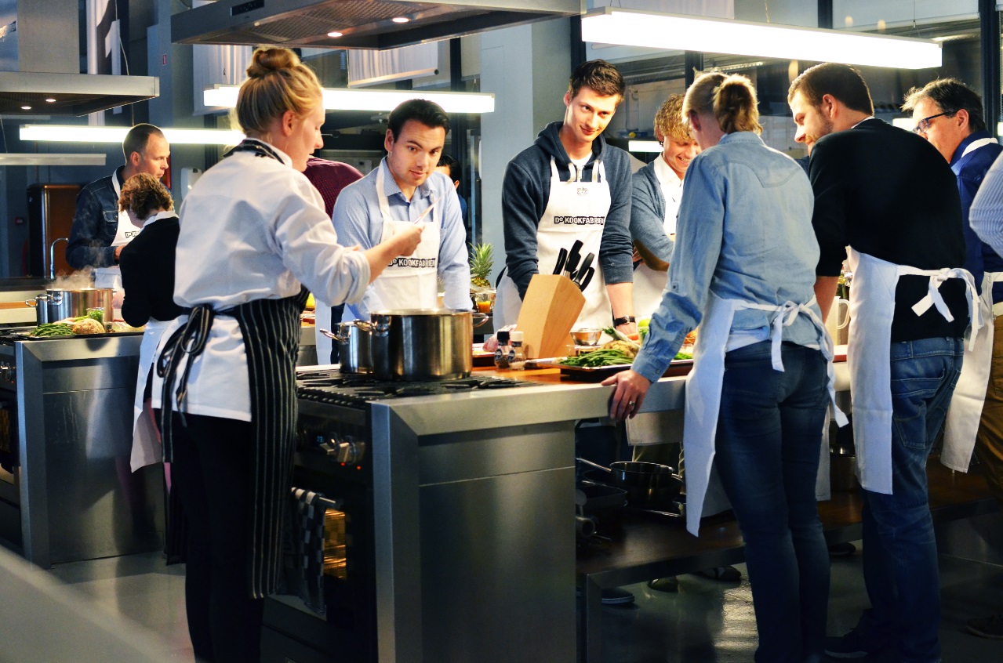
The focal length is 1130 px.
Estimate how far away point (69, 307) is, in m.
4.637
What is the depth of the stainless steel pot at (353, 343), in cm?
287.9
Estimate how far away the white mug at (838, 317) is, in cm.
373.6
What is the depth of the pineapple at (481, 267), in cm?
814.8
